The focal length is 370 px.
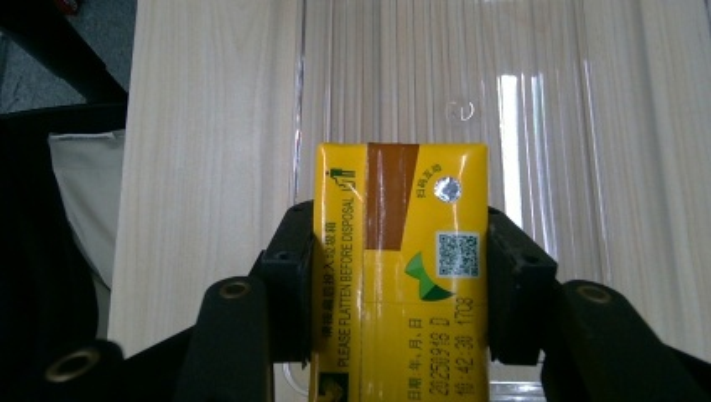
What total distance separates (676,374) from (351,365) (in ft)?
0.154

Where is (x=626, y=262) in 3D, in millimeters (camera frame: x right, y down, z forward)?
(145, 33, 193)

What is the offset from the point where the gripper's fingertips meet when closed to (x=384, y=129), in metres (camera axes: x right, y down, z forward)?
(0.009, -0.048, 0.100)

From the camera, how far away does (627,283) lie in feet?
0.627

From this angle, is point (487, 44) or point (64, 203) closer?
point (487, 44)

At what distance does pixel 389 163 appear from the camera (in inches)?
2.85

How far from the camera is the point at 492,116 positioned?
0.691 feet

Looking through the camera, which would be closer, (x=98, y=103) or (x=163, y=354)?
(x=163, y=354)

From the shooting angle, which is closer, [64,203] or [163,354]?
[163,354]

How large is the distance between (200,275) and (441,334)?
170mm

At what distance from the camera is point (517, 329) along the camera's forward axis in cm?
6.5

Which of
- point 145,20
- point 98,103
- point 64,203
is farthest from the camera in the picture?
point 98,103

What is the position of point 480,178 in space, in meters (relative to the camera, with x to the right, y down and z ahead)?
(0.025, -0.004, 0.072)

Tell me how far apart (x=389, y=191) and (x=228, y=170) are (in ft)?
0.534

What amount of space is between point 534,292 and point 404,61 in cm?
18.6

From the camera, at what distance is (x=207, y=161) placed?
0.700ft

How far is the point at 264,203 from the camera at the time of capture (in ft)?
0.681

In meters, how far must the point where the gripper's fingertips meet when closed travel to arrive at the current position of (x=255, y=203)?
0.116

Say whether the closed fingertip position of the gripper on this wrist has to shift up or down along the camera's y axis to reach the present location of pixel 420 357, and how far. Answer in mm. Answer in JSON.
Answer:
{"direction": "down", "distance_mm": 22}

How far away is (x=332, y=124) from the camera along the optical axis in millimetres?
214

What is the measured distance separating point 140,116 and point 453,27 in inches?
7.81

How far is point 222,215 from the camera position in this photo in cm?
20.7

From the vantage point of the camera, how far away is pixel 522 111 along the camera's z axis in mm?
210

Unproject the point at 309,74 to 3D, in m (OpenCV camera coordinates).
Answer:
(-0.028, -0.077, 0.221)

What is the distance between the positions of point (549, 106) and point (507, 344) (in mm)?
186

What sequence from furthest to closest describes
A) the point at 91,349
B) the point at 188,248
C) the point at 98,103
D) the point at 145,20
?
the point at 98,103 > the point at 145,20 > the point at 188,248 > the point at 91,349

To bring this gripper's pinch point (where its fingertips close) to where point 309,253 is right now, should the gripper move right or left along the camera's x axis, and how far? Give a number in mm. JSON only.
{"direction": "left", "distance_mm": 17}
